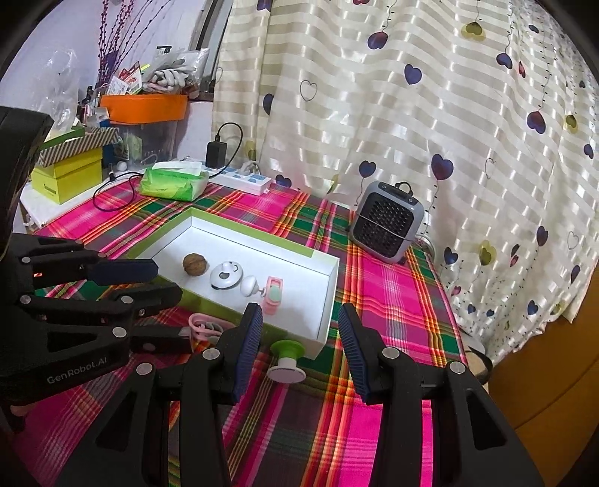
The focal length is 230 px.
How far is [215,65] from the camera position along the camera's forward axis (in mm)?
557

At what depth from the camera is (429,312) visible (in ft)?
1.08

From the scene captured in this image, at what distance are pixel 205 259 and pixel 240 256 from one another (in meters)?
0.05

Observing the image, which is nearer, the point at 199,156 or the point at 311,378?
the point at 311,378

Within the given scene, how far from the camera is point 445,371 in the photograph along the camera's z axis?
6.4 cm

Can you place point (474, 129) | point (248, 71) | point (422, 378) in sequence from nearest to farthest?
point (422, 378)
point (474, 129)
point (248, 71)

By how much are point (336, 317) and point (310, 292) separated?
0.158 feet

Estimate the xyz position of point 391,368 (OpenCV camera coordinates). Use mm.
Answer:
(33, 41, 68)

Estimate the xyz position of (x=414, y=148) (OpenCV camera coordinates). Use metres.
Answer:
(0.279, -0.248, 0.462)

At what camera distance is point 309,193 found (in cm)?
60.7

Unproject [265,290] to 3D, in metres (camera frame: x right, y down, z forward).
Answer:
(-0.038, 0.046, 0.267)

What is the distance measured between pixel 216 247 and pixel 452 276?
59.9 centimetres

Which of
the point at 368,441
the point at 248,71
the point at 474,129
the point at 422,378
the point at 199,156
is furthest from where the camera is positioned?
the point at 199,156

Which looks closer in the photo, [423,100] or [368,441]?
[368,441]

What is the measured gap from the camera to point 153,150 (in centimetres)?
52.0

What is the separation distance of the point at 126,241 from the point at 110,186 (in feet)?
0.82

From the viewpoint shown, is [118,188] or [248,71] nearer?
[118,188]

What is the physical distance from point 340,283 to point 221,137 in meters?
0.51

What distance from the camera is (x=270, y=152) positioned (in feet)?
1.82

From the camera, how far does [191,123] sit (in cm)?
57.7

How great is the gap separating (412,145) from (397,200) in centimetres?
21.6

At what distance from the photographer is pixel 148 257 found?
0.26 m

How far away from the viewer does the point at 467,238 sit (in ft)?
1.60
